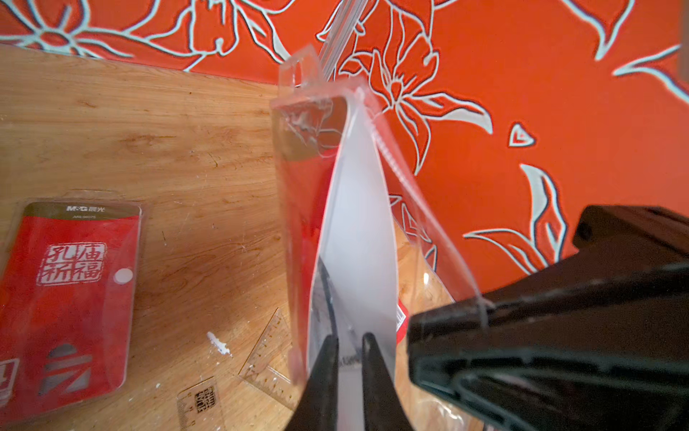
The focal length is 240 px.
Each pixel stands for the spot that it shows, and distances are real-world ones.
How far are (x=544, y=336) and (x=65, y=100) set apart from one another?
0.477 meters

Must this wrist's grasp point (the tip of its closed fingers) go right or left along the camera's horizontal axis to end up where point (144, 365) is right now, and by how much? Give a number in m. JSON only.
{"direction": "left", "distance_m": 0.172}

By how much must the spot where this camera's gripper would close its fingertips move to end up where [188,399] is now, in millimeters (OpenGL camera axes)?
(-137, -102, -110)

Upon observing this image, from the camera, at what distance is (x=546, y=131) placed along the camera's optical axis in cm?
39.4

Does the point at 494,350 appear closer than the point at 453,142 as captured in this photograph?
Yes

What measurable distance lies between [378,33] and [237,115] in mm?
354

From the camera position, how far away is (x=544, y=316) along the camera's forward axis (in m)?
0.069

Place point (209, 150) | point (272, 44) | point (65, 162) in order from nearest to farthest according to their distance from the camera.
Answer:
point (65, 162) → point (209, 150) → point (272, 44)

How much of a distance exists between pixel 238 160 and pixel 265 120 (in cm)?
12.9

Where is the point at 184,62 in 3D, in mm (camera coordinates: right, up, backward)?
(-294, 245, -431)

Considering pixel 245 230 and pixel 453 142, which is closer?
pixel 245 230

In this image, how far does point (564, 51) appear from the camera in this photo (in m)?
0.362

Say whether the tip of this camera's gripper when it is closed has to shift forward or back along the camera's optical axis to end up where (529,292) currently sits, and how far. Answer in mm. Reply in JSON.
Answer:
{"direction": "back", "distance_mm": 20}

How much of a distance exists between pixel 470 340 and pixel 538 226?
46.4cm

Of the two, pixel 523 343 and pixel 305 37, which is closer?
pixel 523 343

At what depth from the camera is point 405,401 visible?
30.5 centimetres

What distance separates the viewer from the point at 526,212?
1.423 ft

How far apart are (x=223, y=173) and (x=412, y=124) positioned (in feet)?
1.282

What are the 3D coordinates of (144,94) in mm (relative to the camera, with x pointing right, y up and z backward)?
(-299, 157, -353)

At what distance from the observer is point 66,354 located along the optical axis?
178 mm

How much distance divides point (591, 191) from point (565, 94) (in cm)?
14.7

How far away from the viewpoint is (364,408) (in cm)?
7.0

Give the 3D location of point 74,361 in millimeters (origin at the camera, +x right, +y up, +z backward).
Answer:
(-203, -106, -178)

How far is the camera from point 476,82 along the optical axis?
1.450ft

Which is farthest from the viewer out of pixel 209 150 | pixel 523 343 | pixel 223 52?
pixel 223 52

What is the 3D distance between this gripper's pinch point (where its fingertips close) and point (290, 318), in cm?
20.9

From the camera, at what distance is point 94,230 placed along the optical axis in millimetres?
227
